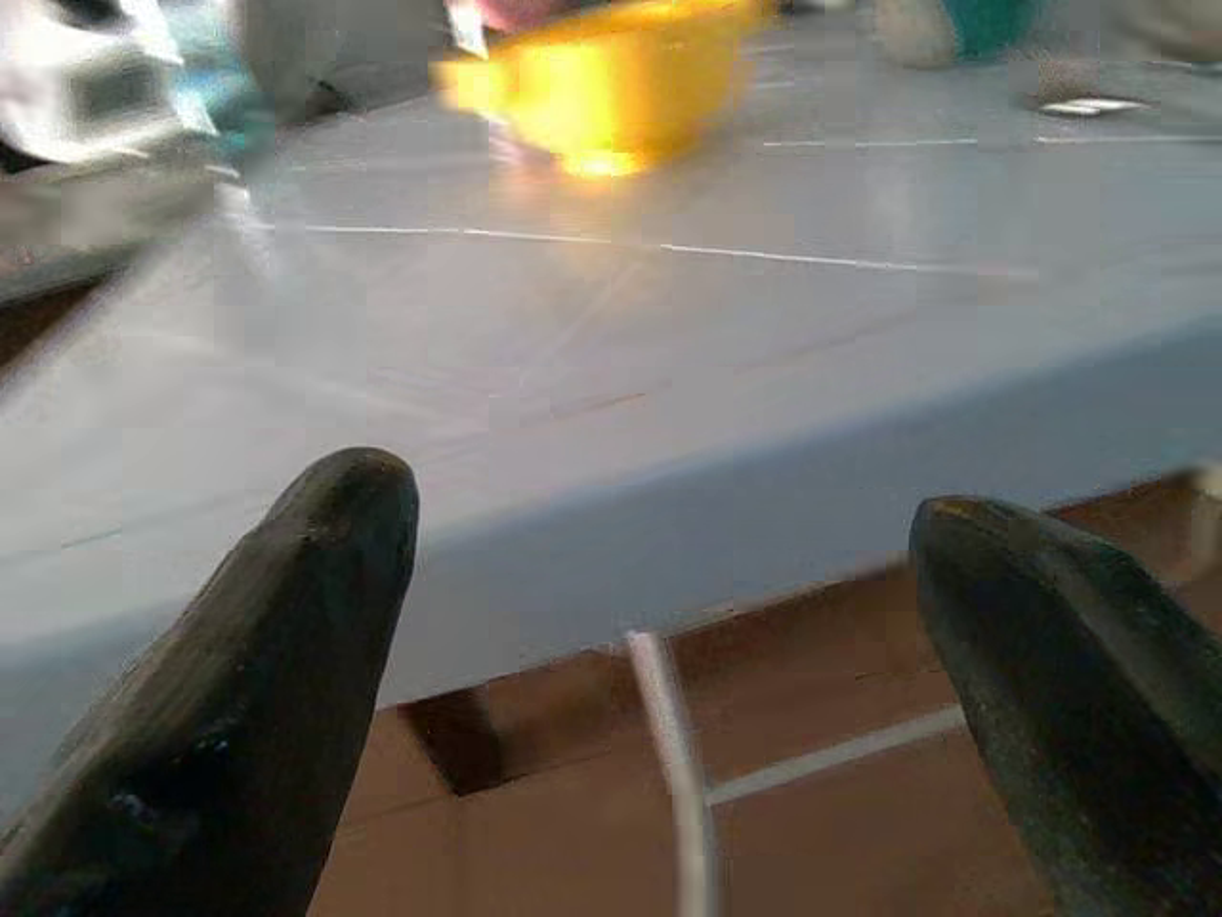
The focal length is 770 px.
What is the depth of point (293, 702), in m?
0.07
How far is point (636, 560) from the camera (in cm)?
17.6
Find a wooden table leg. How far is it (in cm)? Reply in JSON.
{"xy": [464, 725], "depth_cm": 86.9}
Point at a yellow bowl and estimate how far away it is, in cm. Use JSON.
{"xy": [613, 86], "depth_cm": 32.1}
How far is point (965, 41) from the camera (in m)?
0.38
